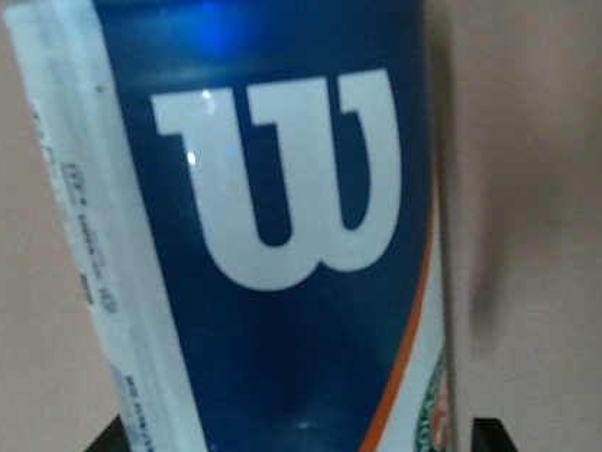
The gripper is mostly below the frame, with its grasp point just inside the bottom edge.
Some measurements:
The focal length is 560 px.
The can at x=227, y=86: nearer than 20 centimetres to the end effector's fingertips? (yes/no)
yes
